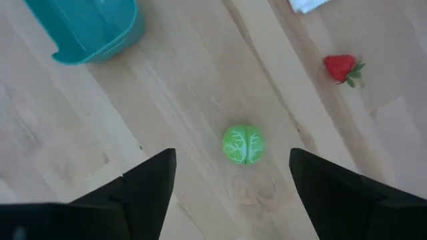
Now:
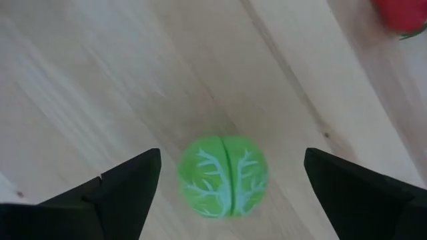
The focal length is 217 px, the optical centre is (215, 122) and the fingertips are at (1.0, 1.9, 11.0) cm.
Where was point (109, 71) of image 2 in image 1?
[191, 89]
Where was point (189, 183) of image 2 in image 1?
[228, 143]
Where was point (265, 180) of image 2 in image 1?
[262, 145]
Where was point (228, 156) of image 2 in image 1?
[246, 133]
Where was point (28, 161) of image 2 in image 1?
[146, 131]
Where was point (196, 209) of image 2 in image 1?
[230, 157]
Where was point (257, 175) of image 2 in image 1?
[259, 143]
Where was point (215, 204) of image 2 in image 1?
[239, 154]
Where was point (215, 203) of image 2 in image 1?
[239, 154]
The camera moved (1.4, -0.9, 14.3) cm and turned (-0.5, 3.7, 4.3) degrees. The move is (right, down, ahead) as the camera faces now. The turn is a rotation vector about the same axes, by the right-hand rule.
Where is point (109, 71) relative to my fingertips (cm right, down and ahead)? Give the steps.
In image 1: (191, 89)
Lens distortion: small
With the camera's turn undone = (191, 89) rotated by (0.5, -3.7, -4.3) degrees = (174, 89)
Shift in x = 174 - 109 = 65 px
Pixels from centre = 174 - 215 = -41 px
Depth = (focal length × move right - pixels from centre × move ahead) / shift = (217 × 1.4 - (-41) × 14.3) / 65 = (303.8 - (-586.3)) / 65 = 890.1 / 65 = 13.7 cm
Right of the camera = (x - centre x) × depth / focal length = (109 - 215) × 13.7 / 217 = -6.7 cm
Down from the camera = (y - centre y) × depth / focal length = (71 - 122) × 13.7 / 217 = -3.2 cm
From the fingertips = (right, down, depth) - fingertips = (-6.7, -3.2, 13.7) - (1.0, 1.9, 11.0) = (-7.7, -5.1, 2.7) cm
Between the fingers? no
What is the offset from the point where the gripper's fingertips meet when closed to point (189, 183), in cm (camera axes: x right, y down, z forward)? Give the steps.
In image 1: (228, 143)
Lens distortion: small
With the camera's turn undone = (228, 143) rotated by (0.5, -3.7, -4.3) degrees = (215, 141)
Shift in y = 141 - 183 = -42 px
Pixels from centre = 141 - 122 = 19 px
Depth = (focal length × move down - pixels from centre × move ahead) / shift = (217 × (-0.9) - 19 × 14.3) / (-42) = (-195.3 - 271.7) / (-42) = -467 / (-42) = 11.1 cm
Right of the camera = (x - centre x) × depth / focal length = (189 - 215) × 11.1 / 217 = -1.3 cm
Down from the camera = (y - centre y) × depth / focal length = (183 - 122) × 11.1 / 217 = 3.1 cm
From the fingertips = (right, down, depth) - fingertips = (-1.3, 3.1, 11.1) - (1.0, 1.9, 11.0) = (-2.3, 1.2, 0.1) cm
Between the fingers? maybe
